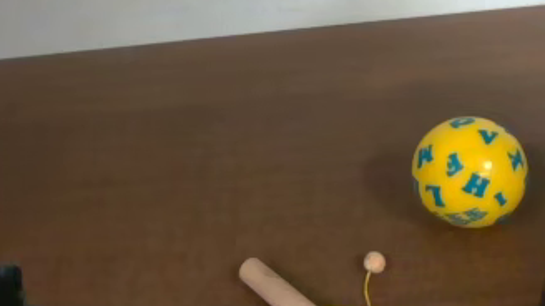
How far from the camera would you say the spot at pixel (73, 296) is (cm)? Tell me briefly.
Looks like 34.6 cm.
In this picture, how far from the camera is the spot at pixel (299, 155) (cm)? Answer in a sentence.
It's 42.8 cm away.
Is the spot at pixel (132, 236) more remote from the camera than the spot at pixel (32, 90)? Return a boolean.
false
Which has the larger distance to the camera, the spot at pixel (210, 168) or the spot at pixel (382, 233)? Answer in a sentence.
The spot at pixel (210, 168) sits farther back.
Please give distance of the spot at pixel (382, 233) from the spot at pixel (73, 296). Answer in cm. Answer in a sentence.
They're about 19.6 cm apart.
From the camera's point of view, is the spot at pixel (90, 245) more than 30 cm away? Return a boolean.
true
